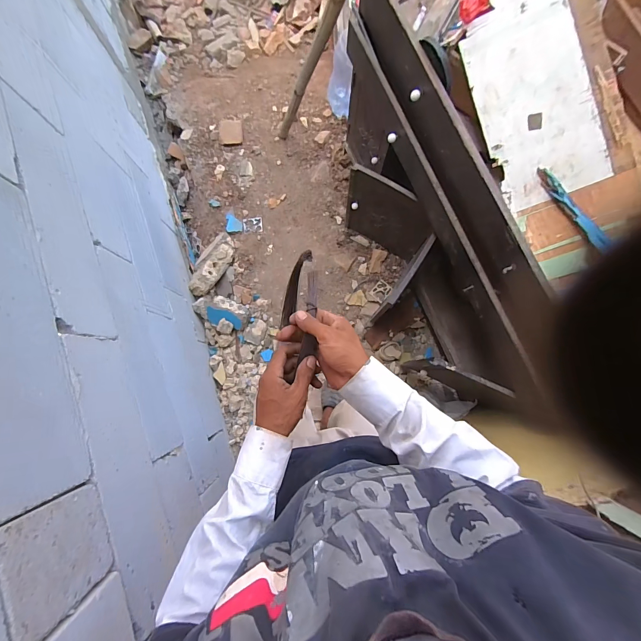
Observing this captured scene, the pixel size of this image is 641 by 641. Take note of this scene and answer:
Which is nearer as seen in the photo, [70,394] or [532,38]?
[70,394]

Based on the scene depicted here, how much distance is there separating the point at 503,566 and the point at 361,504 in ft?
0.32

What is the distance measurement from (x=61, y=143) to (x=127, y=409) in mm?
753

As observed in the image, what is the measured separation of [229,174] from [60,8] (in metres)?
0.84

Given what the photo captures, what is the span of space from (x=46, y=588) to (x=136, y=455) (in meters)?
0.31

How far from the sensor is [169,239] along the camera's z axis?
157.3 cm

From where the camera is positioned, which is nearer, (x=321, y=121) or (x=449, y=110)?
(x=449, y=110)

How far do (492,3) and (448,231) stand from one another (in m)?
0.53

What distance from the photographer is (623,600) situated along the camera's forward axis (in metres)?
0.18

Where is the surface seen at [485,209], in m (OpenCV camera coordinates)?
(0.412, -0.277, 0.860)

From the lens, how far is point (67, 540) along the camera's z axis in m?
0.47

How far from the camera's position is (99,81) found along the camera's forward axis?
1.33 meters

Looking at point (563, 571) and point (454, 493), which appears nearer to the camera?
point (563, 571)

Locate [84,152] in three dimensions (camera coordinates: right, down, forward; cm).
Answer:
(-73.4, -52.1, 97.2)

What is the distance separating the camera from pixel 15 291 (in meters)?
0.54

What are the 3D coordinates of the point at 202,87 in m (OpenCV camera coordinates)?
(-0.729, -1.420, 1.979)

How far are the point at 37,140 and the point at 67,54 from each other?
2.099 ft

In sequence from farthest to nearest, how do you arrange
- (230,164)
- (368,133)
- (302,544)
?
(230,164), (368,133), (302,544)

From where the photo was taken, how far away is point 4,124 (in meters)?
0.66

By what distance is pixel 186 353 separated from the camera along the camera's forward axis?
48.34 inches

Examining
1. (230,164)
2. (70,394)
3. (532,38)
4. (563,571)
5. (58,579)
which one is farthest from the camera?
(230,164)

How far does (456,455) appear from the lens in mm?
384

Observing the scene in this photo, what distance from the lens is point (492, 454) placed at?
394 millimetres
